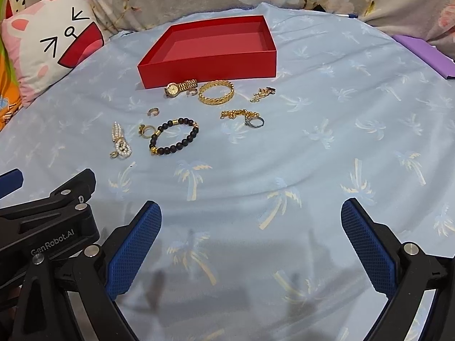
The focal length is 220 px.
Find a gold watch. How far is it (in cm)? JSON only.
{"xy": [173, 89], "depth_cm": 34.4}
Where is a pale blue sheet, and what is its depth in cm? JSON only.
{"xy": [251, 275], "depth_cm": 15.8}
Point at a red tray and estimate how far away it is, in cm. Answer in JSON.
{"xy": [227, 47], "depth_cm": 47.2}
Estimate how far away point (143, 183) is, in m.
0.226
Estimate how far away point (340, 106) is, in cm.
30.8
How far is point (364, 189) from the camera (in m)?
0.210
